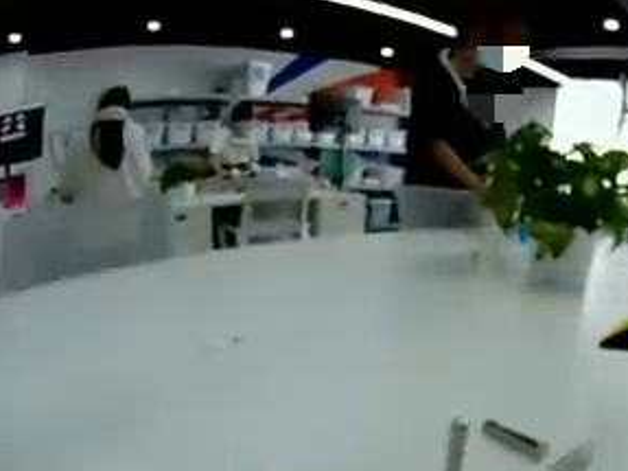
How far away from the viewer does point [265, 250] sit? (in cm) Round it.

115

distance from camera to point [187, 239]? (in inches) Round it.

109

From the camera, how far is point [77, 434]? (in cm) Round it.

35

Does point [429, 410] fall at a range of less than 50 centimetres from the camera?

yes

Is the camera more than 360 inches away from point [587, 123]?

no

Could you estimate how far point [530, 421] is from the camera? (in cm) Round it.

34

